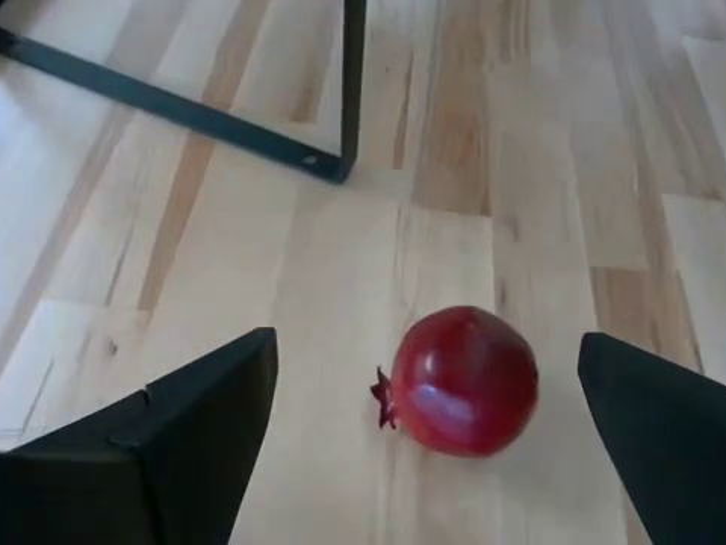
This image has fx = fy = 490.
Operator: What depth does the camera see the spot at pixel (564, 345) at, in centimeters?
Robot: 19.5
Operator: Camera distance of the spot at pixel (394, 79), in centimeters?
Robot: 27.6
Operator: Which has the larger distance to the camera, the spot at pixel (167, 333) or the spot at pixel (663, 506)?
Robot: spot at pixel (167, 333)
